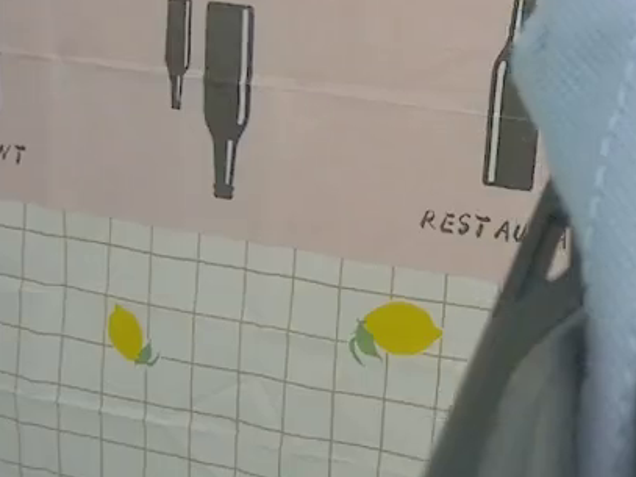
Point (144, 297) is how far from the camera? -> ~85.4 centimeters
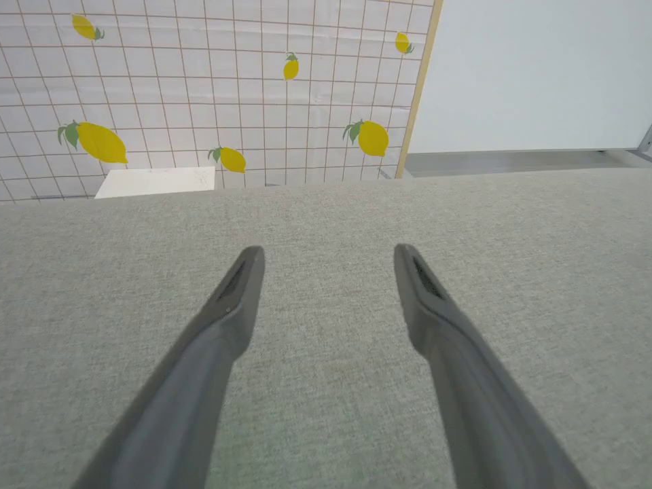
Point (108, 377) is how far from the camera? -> ~13.2 centimeters
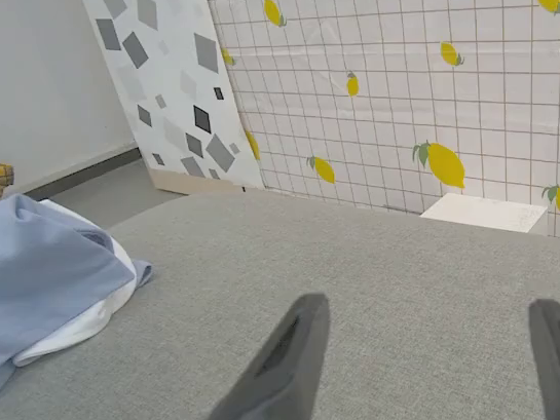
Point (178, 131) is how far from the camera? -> ~163.2 centimeters
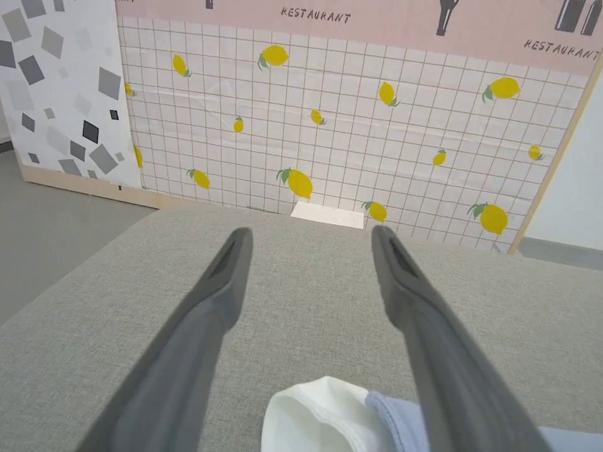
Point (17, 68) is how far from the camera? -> ~97.6 centimeters
